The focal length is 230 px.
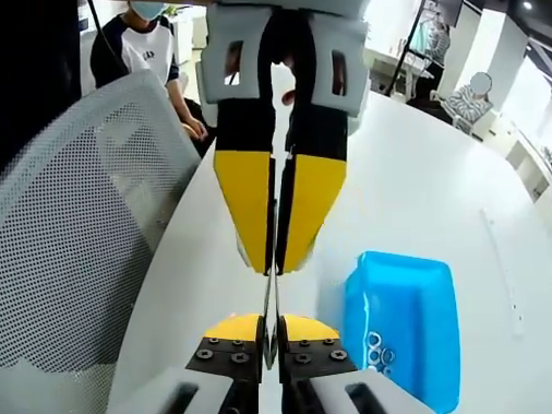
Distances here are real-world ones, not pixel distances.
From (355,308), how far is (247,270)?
11.4 cm

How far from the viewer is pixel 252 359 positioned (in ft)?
0.22

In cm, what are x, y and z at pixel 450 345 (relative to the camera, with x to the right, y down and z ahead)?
(17.9, 14.0, 15.2)

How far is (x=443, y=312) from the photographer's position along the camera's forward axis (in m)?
0.18

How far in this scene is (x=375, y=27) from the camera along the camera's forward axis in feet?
7.03

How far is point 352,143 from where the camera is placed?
0.41 m

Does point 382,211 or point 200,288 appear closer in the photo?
point 200,288

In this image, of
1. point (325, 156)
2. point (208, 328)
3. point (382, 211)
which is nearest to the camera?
point (325, 156)

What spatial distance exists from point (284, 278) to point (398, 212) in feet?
0.68

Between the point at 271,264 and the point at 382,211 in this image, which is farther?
the point at 382,211

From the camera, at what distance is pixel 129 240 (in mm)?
226

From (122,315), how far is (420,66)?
8.138 feet

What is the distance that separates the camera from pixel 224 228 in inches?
10.15

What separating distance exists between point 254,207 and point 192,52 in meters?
4.21

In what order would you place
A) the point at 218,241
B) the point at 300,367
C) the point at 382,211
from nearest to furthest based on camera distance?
the point at 300,367 → the point at 218,241 → the point at 382,211

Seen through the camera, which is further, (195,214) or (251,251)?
(195,214)

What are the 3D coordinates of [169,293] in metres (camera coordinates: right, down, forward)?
(-0.106, 0.085, 0.201)

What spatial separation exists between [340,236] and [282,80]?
0.50 metres

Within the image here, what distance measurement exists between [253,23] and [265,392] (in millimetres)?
259

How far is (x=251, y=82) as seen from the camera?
0.08 meters

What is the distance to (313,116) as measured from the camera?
0.281ft

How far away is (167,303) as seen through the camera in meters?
0.19

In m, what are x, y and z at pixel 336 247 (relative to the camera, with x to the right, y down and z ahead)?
(0.071, 0.047, 0.262)
